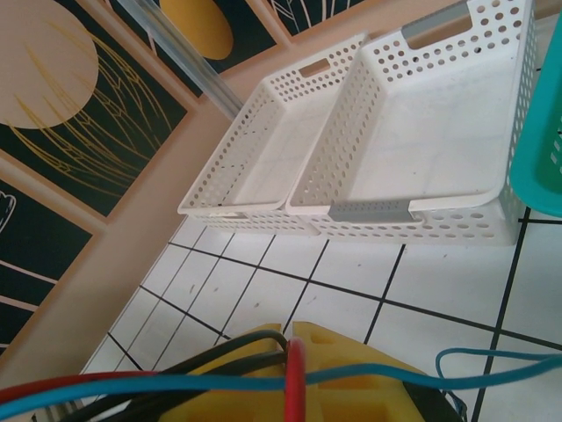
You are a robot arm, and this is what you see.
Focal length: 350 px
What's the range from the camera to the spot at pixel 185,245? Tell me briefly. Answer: I'd say 65.8 cm.
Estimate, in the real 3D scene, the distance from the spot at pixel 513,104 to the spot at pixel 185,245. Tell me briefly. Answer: Roughly 55.1 cm in a straight line.
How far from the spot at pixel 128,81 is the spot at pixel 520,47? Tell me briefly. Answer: roughly 69.7 cm
